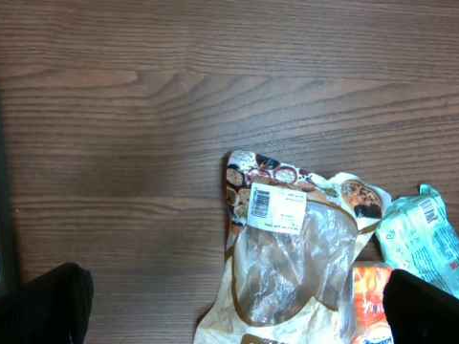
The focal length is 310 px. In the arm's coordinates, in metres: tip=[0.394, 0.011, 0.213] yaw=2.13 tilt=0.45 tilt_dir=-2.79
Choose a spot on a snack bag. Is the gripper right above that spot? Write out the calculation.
Snack bag: pixel (422, 247)
Going straight down, the gripper lands at: (213, 203)
Gap right in the picture ≈ 0.210 m
Gap up in the picture ≈ -0.044 m
Picture right, in the arm's axes = (cos(yaw), sin(yaw)) = (cos(2.13), sin(2.13)) = (-0.531, 0.848)
Picture up, in the arm's axes = (-sin(yaw), cos(yaw)) = (-0.848, -0.531)
Move = gap right × picture right + gap up × picture up = 0.210 × (-0.531, 0.848) + (-0.044) × (-0.848, -0.531) = (-0.074, 0.201) m
Target = tip + move = (0.394, 0.011) + (-0.074, 0.201) = (0.320, 0.212) m
Length of the move = √((-0.074)² + 0.201²) = 0.214 m
Lined up (within 0.02 m)? 0.214 ≥ 0.02, so no
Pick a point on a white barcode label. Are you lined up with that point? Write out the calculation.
White barcode label: pixel (277, 204)
Going straight down, the gripper lands at: (213, 203)
Gap right in the picture ≈ 0.053 m
Gap up in the picture ≈ 0.004 m
Picture right, in the arm's axes = (cos(yaw), sin(yaw)) = (cos(2.13), sin(2.13)) = (-0.531, 0.848)
Picture up, in the arm's axes = (-sin(yaw), cos(yaw)) = (-0.848, -0.531)
Move = gap right × picture right + gap up × picture up = 0.053 × (-0.531, 0.848) + 0.004 × (-0.848, -0.531) = (-0.032, 0.043) m
Target = tip + move = (0.394, 0.011) + (-0.032, 0.043) = (0.362, 0.054) m
Length of the move = √((-0.032)² + 0.043²) = 0.054 m
Lined up (within 0.02 m)? 0.054 ≥ 0.02, so no
